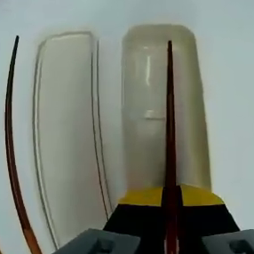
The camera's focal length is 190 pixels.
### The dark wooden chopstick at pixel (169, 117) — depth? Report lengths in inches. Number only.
5.0

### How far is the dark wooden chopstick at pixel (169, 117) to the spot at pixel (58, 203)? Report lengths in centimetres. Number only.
10.6

